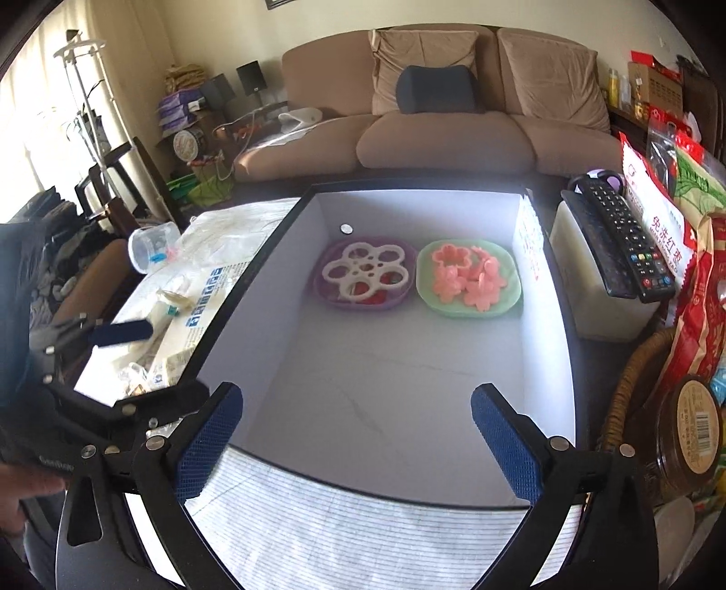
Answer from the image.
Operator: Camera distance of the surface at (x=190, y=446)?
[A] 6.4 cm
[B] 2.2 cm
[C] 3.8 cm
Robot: A
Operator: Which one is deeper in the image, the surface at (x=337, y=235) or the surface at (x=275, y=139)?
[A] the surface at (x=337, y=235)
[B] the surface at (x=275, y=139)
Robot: B
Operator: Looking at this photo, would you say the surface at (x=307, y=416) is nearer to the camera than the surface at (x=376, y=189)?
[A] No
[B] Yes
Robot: B
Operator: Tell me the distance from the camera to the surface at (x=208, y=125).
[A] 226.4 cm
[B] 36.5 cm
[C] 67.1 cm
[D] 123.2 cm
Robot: D
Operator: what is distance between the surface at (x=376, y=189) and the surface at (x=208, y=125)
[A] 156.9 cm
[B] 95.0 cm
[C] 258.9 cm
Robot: A
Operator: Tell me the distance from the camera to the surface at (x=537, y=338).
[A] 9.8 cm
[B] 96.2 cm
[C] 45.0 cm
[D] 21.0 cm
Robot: D
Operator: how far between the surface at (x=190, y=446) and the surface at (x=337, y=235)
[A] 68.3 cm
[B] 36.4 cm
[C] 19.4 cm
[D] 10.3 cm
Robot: B
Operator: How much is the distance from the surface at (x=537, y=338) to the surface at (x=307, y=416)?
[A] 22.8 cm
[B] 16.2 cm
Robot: A
